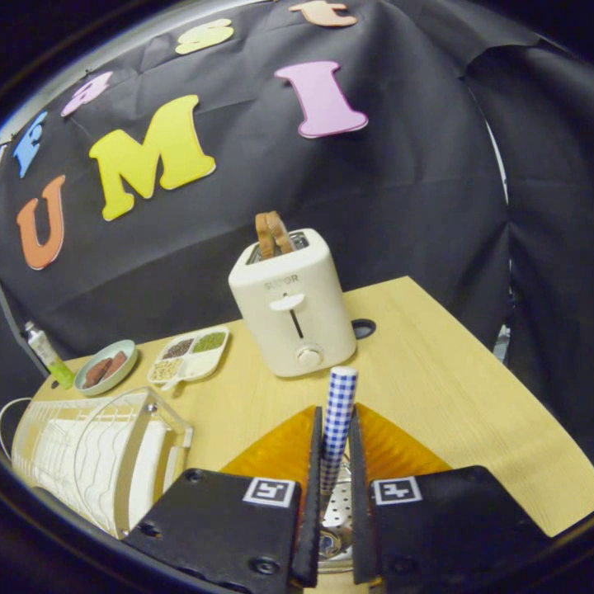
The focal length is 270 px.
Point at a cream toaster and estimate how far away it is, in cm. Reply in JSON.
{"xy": [286, 291], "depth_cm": 26.7}
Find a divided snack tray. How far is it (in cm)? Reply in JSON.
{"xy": [191, 353], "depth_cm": 42.1}
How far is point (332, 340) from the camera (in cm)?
31.1
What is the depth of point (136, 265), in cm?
51.6
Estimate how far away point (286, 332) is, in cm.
28.9
